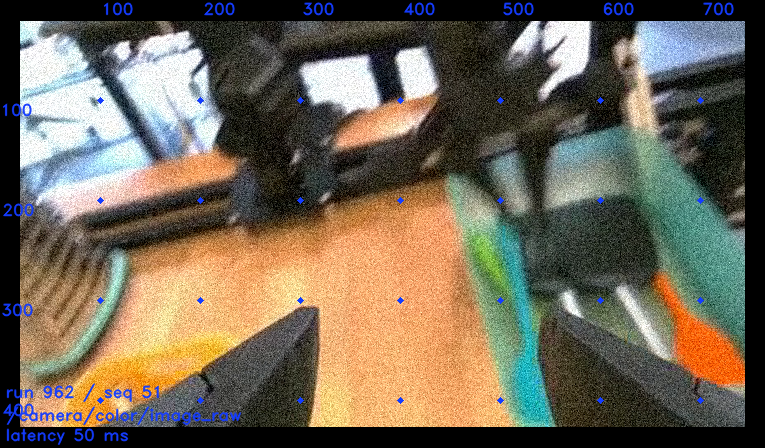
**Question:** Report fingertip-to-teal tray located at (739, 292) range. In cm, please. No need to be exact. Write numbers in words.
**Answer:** Thirty-seven centimetres

